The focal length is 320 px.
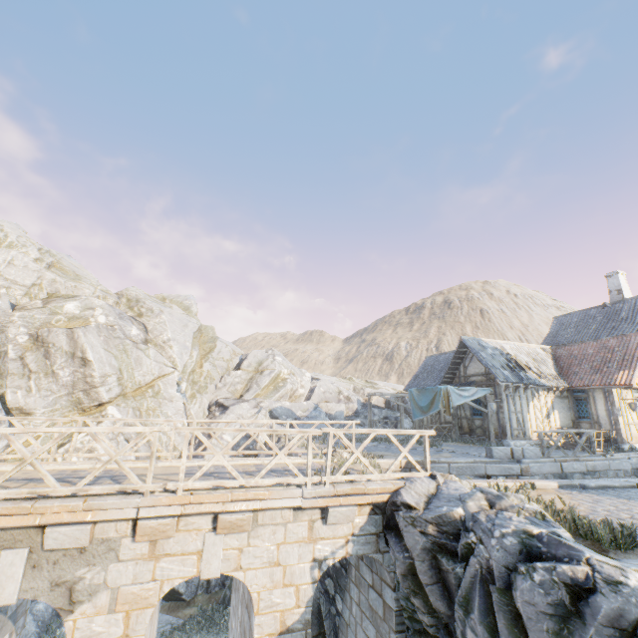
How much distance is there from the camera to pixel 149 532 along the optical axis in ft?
18.6

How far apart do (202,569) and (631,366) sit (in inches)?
860

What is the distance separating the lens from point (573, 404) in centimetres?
1898

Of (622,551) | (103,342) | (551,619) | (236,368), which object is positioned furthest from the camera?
(236,368)

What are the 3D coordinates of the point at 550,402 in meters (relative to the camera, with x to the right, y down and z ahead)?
(13.68, 4.91, 18.83)

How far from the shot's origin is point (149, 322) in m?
26.4

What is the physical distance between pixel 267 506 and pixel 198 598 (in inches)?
524

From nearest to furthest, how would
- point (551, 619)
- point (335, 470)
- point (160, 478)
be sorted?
point (551, 619) → point (160, 478) → point (335, 470)

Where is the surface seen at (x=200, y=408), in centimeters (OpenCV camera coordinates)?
(-892, 673, 2408)

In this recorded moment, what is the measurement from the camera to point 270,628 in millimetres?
6062

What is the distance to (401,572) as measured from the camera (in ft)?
19.7

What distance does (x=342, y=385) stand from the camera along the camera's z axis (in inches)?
1639

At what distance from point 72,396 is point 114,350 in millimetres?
3835

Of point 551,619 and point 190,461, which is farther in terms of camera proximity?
point 190,461

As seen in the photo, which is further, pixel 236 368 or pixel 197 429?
pixel 236 368

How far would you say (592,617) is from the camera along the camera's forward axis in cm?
343

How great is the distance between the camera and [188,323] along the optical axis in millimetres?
29469

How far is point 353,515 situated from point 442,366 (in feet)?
66.3

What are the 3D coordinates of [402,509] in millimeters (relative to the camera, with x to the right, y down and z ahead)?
(1744, 4000, 6684)

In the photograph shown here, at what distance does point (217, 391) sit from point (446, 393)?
17.9m

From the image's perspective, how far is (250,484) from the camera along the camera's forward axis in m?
6.91

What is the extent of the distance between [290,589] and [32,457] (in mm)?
5323

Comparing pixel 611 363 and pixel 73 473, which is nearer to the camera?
pixel 73 473
